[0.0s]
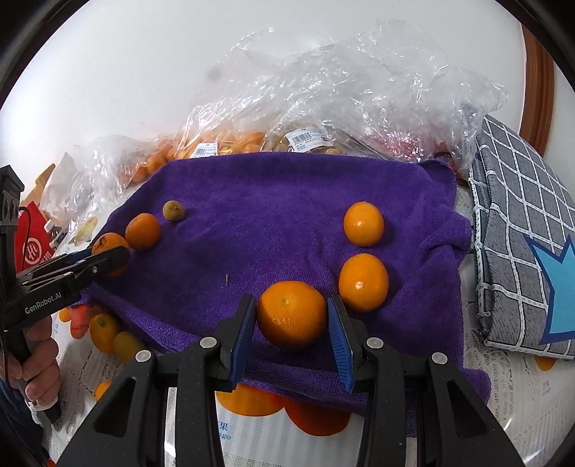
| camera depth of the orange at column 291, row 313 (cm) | 10.5 |
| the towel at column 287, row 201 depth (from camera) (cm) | 21.6 |
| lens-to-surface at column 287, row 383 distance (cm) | 8.2 |
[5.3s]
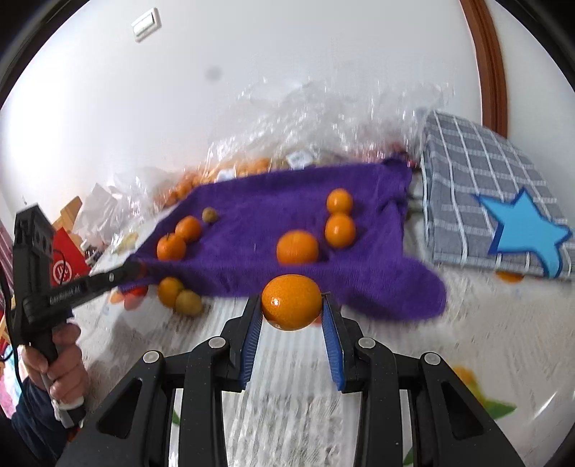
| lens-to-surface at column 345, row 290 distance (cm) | 16.1 |
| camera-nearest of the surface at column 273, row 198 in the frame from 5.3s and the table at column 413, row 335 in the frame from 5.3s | table at column 413, row 335 in the frame from 5.3s |
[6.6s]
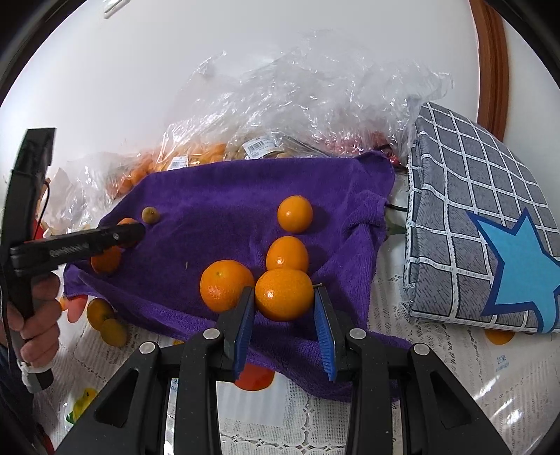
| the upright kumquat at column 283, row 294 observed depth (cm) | 10.5 |
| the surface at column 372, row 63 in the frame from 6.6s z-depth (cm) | 17.2 |
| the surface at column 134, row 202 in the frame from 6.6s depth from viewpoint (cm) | 28.1 |
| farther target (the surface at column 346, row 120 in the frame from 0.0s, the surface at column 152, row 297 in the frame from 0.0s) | surface at column 346, row 120 in the frame from 0.0s |
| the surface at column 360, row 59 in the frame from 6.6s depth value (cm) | 17.4 |
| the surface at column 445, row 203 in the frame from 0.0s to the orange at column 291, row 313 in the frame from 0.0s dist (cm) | 14.2 |
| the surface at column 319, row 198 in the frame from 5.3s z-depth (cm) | 30.3 |
